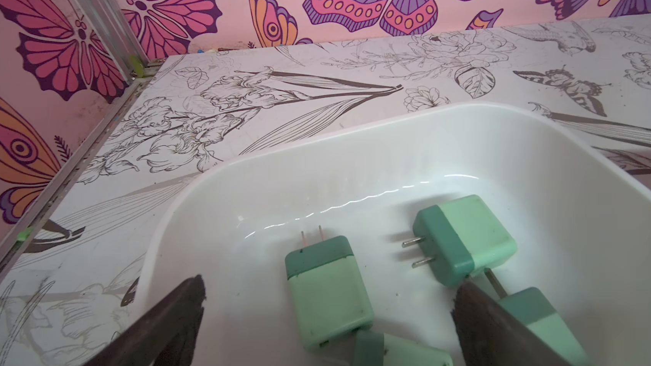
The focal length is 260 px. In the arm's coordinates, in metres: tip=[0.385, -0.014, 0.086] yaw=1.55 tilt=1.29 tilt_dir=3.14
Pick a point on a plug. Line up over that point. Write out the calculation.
Plug: pixel (462, 238)
Going straight down, the gripper lands at: (336, 335)
Offset right in the image ≈ 0.078 m
Offset up in the image ≈ 0.044 m
Image right, in the arm's axes = (cos(yaw), sin(yaw)) = (cos(1.55), sin(1.55)) = (0.021, 1.000)
Image up, in the arm's axes = (-sin(yaw), cos(yaw)) = (-1.000, 0.021)
Move = offset right * image right + offset up * image up = 0.078 * (0.021, 1.000) + 0.044 * (-1.000, 0.021) = (-0.042, 0.079) m
Target = tip + move = (0.385, -0.014) + (-0.042, 0.079) = (0.343, 0.065) m
Length of the move = sqrt((-0.042)^2 + 0.079^2) = 0.089 m
Lined up to begin with (within 0.02 m)? 0.089 >= 0.02, so no
